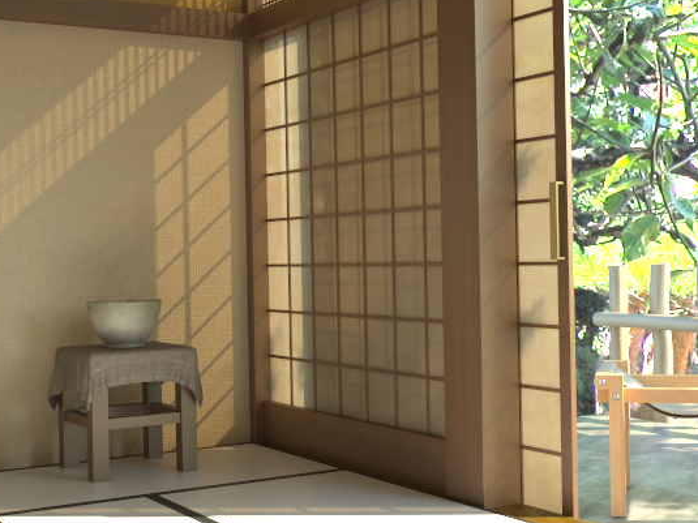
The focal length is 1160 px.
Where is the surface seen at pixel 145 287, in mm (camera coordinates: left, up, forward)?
(1077, -138, 6135)

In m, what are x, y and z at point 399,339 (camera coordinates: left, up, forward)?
(-0.23, -0.36, 5.30)

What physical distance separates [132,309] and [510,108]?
2042 mm

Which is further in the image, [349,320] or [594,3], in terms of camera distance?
[594,3]

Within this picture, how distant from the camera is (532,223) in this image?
465 centimetres

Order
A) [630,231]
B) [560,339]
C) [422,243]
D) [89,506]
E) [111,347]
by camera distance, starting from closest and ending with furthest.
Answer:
1. [560,339]
2. [89,506]
3. [422,243]
4. [111,347]
5. [630,231]

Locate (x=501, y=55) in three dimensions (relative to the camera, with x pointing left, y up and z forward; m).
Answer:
(-0.62, 0.84, 4.69)

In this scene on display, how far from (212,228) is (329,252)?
827mm

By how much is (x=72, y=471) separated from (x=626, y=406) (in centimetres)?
268

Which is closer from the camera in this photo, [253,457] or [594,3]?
[253,457]

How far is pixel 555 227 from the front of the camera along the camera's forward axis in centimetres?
445

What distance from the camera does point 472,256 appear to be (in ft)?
15.3

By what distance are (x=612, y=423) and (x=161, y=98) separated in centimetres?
293

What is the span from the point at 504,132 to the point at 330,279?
1.48 meters

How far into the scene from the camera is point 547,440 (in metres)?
4.61

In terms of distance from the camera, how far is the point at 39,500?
16.2 feet

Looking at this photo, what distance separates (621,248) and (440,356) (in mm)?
5804

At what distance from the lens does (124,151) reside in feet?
19.9

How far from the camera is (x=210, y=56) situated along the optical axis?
633 cm

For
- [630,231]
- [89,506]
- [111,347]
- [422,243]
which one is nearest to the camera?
[89,506]

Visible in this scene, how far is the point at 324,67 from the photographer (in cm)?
583

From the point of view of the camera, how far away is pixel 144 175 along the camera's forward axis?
6.13 m

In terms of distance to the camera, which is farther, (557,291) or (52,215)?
(52,215)
